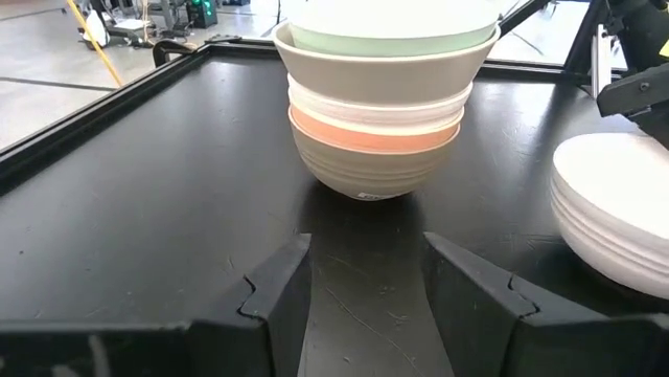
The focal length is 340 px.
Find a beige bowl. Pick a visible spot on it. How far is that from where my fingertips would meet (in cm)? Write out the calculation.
Where the fingertips would meet: pixel (368, 251), depth: about 11.0 cm
Beige bowl: pixel (402, 82), depth: about 21.2 cm
Ahead = object depth - fingertip depth = 21.2 - 11.0 = 10.2 cm
Right of the fingertips: about 3.1 cm
Down from the fingertips: about -8.8 cm
Total distance = sqrt(ahead^2 + right^2 + down^2) = sqrt(10.2^2 + 3.1^2 + (-8.8)^2) = 13.8 cm
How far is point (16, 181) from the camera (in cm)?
33.0
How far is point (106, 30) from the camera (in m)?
4.412
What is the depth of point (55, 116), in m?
2.621
